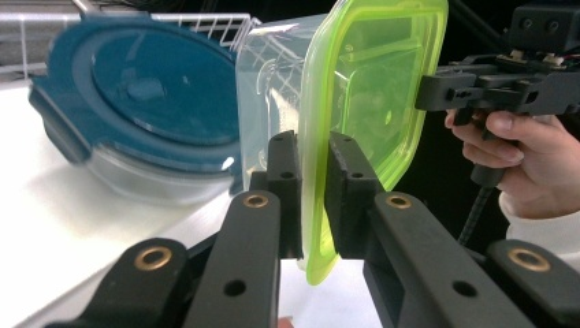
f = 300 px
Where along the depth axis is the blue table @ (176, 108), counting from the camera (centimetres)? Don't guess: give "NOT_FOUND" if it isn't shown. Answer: NOT_FOUND
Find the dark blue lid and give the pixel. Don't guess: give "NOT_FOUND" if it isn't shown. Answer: (142, 89)
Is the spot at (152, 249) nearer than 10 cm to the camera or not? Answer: Yes.
